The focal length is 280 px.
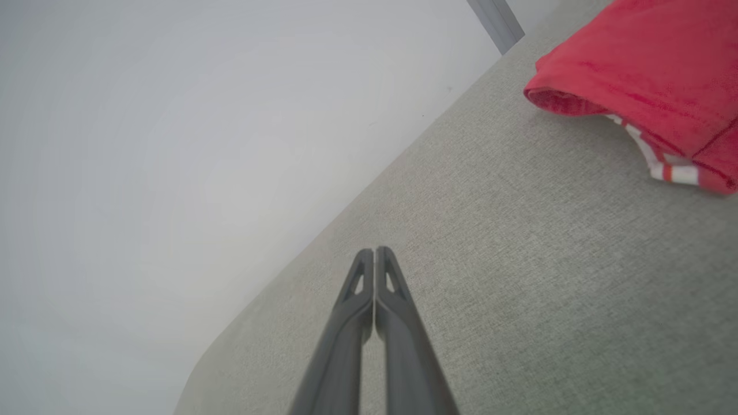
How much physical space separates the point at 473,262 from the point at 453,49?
462mm

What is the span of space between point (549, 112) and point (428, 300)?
0.597ft

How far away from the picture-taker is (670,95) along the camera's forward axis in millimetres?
125

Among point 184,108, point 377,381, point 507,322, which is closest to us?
point 507,322

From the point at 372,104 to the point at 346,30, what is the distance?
5.05 inches

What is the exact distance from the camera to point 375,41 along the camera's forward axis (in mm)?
489

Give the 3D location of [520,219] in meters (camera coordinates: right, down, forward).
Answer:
(0.104, 0.008, 0.192)

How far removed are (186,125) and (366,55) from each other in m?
0.328

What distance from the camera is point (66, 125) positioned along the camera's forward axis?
417 mm

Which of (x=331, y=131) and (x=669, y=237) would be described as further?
(x=331, y=131)

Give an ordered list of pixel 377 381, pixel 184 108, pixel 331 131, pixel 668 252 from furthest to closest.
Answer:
pixel 331 131
pixel 184 108
pixel 377 381
pixel 668 252

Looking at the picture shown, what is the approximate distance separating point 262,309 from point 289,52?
0.426 m

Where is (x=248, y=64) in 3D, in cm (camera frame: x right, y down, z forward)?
(-19.4, -23.1, 45.2)

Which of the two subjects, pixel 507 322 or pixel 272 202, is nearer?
pixel 507 322

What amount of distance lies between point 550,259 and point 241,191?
50.7 cm

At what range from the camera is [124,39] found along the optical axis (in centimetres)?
38.4

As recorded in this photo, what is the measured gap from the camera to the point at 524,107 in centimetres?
25.8

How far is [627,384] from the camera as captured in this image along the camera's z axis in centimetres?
11.5

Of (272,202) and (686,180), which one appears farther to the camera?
(272,202)

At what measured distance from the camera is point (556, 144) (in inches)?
8.13

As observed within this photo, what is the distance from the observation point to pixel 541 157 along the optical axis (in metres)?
0.210

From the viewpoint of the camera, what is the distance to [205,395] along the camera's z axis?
1.504 ft

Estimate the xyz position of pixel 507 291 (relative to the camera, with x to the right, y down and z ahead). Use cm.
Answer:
(8.5, 5.1, 17.2)
